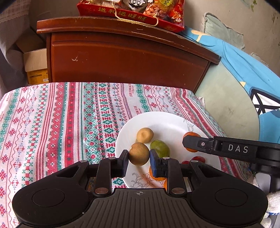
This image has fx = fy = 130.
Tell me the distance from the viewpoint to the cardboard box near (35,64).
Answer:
298 mm.
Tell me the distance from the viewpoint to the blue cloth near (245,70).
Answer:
243 mm.
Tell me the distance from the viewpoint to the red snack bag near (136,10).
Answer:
333 mm.
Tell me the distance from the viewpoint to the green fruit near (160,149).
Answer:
194 mm.
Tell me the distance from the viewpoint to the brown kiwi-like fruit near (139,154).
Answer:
143 mm.
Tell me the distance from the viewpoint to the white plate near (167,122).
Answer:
270 mm.
